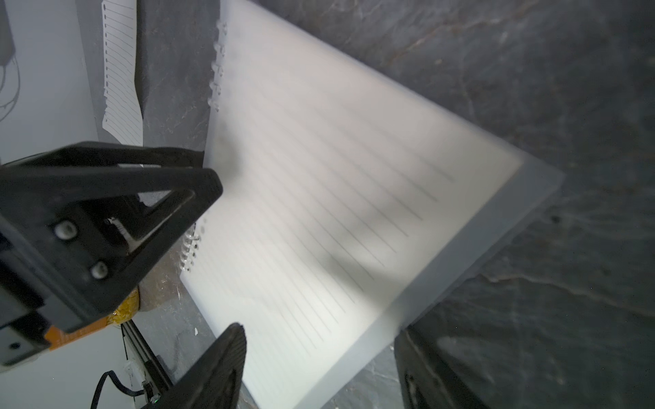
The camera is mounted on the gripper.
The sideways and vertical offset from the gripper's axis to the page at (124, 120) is 26.1 cm left and 4.5 cm up.
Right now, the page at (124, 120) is 36.4 cm from the gripper tips.
